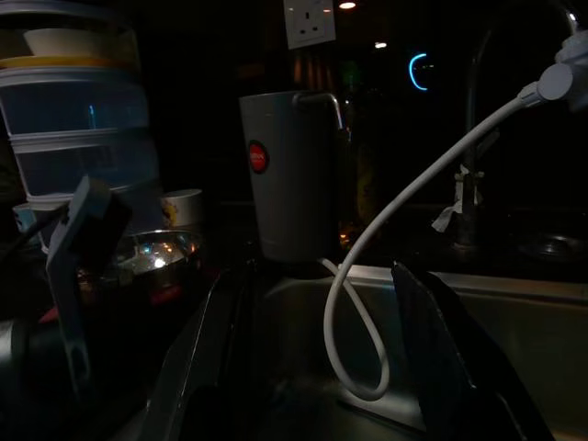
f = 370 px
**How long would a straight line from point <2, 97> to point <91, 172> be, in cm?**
16.5 cm

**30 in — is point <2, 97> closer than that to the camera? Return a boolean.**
true

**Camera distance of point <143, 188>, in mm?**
690 mm

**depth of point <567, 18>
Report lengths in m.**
0.318 m

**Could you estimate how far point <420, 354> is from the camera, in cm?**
8.6 cm

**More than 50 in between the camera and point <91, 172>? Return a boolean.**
false

